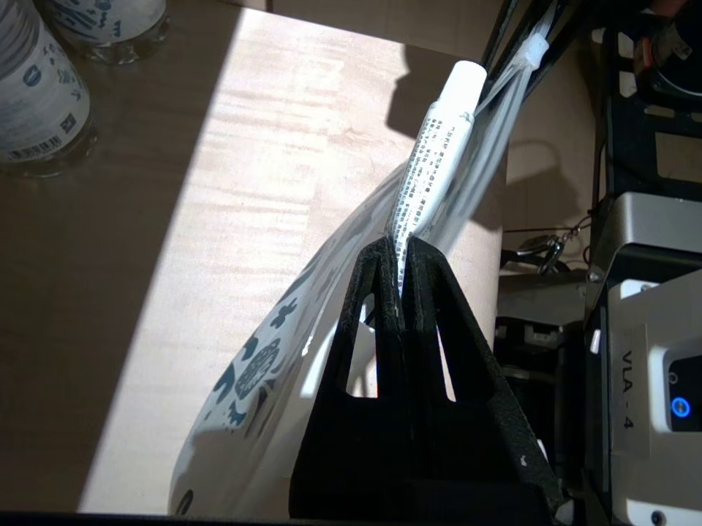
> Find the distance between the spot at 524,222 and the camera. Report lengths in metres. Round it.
Roughly 1.17 metres
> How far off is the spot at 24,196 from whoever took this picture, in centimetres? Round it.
Roughly 27 centimetres
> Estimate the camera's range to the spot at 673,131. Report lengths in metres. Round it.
Roughly 0.46 metres
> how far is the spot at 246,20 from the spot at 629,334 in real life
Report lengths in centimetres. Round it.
Roughly 38 centimetres
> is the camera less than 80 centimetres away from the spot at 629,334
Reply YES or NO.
YES
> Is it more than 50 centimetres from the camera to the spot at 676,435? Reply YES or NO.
NO
